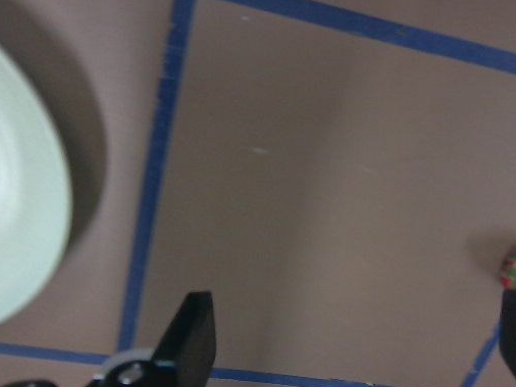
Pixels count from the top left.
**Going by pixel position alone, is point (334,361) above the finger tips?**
No.

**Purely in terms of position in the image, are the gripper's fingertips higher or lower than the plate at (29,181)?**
In the image, the gripper's fingertips appear lower than the plate at (29,181).

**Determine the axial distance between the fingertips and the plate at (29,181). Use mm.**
I'd say 75 mm.

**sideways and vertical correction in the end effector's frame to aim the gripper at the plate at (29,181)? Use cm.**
It's 15.5 cm to the left and 2.5 cm up in the gripper's frame.

